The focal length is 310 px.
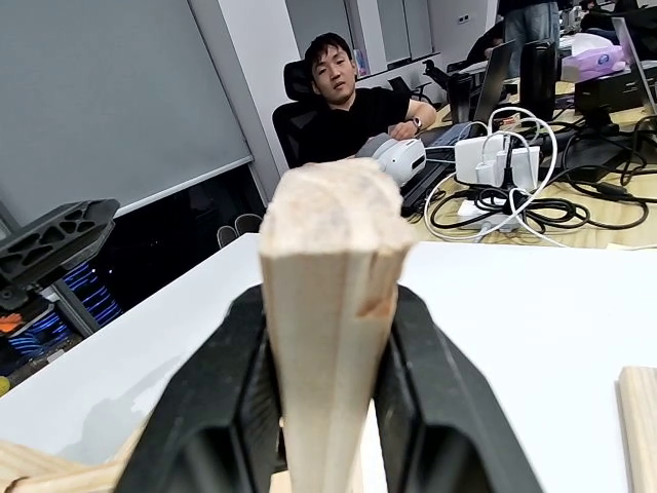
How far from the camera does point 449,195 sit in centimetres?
56.6

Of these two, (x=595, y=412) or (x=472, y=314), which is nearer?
(x=595, y=412)

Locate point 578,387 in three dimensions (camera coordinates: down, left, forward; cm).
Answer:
(9.0, -18.3, 22.8)

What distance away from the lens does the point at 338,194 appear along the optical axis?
0.07 m

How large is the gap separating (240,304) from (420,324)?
0.136 ft

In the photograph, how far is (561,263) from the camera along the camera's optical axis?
33.9cm

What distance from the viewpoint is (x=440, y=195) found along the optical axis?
58.4cm

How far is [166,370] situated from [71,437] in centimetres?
10.9

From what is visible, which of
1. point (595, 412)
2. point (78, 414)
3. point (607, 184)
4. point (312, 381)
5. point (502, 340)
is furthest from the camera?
point (607, 184)

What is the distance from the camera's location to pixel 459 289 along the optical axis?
0.35 m

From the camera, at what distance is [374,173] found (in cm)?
7.4

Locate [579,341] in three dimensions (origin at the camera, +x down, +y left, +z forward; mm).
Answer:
(63, -208, 257)

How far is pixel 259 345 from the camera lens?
0.210 ft

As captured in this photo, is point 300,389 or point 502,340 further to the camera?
point 502,340

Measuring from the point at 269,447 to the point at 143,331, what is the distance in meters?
0.49

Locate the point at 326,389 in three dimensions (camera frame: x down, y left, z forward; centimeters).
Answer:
(2.8, 0.0, 7.0)

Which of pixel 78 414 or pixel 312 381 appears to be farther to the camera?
pixel 78 414

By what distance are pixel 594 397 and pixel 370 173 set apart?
0.26 meters

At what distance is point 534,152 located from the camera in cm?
47.6

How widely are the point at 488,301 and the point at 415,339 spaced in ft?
0.98

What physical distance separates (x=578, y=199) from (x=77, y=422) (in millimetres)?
699

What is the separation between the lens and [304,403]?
0.07 metres

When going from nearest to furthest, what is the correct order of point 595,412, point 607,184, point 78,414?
1. point 595,412
2. point 78,414
3. point 607,184
